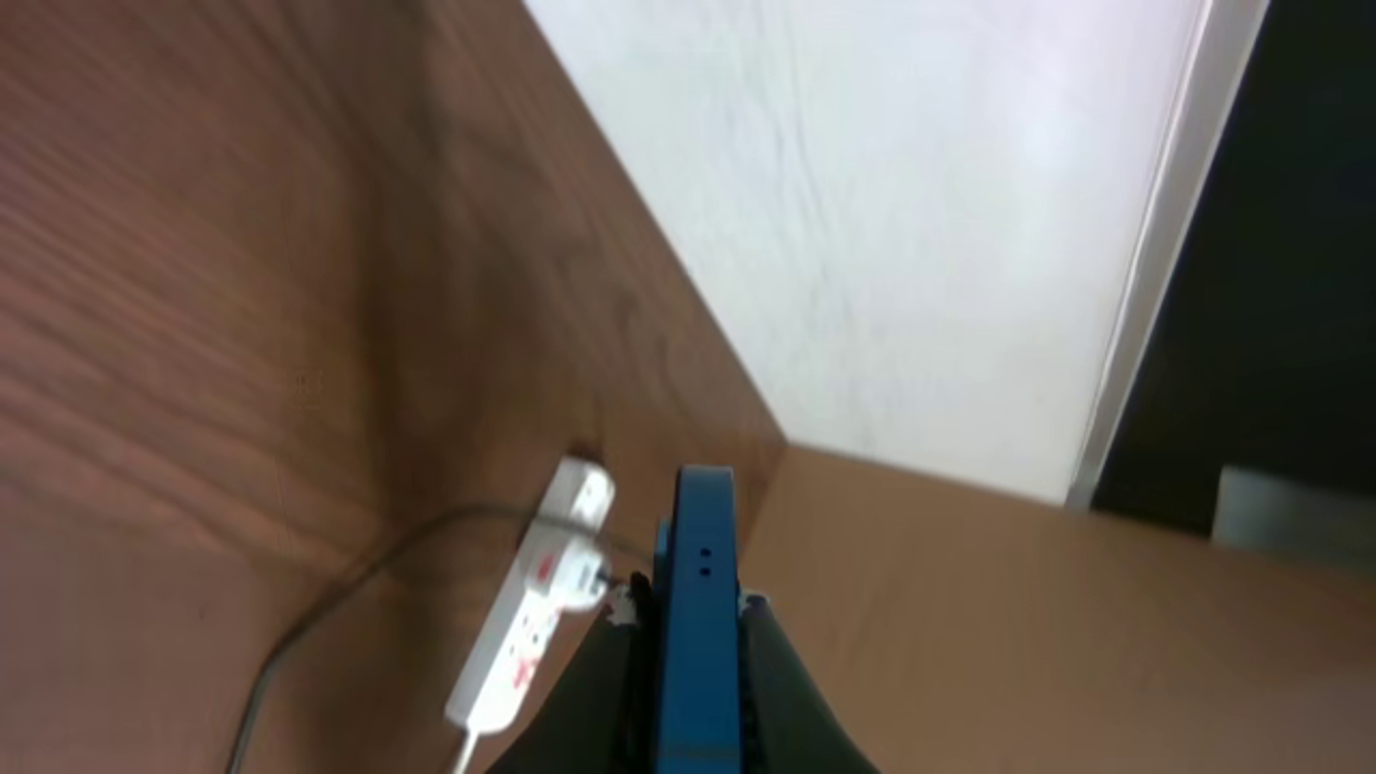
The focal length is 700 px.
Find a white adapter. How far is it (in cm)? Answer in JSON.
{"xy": [551, 583], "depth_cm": 49.2}
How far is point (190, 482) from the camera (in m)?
0.321
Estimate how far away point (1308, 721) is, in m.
0.621
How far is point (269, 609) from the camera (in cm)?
36.7
